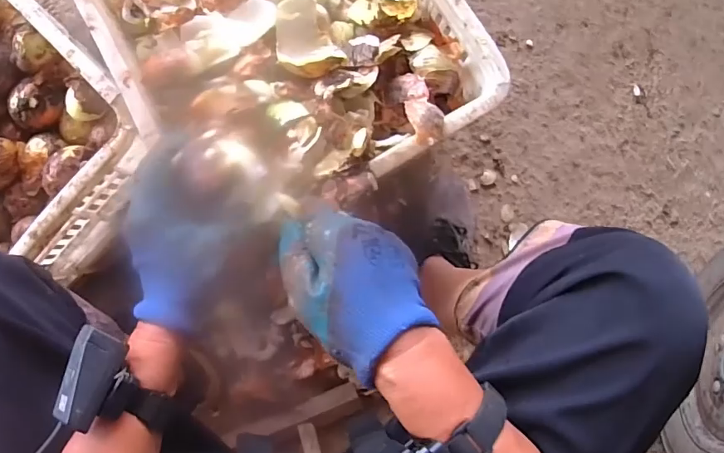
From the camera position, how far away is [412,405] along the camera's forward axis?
29.8 cm

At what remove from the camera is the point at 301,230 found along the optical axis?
0.339 metres

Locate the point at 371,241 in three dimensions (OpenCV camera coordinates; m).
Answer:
(0.006, 0.010, 0.334)

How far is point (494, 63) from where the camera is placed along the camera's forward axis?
1.547 feet

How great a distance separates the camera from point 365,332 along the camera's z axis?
0.310 meters

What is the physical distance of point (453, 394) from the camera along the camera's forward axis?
302mm

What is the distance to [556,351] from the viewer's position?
329 millimetres

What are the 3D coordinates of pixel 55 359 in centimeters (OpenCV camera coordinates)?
(-20.3, 8.7, 28.9)

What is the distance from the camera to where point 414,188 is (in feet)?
2.478

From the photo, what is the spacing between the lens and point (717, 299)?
65.2 cm

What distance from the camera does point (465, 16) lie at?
473 mm

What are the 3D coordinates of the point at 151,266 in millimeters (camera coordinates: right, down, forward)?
(-152, 28, 347)
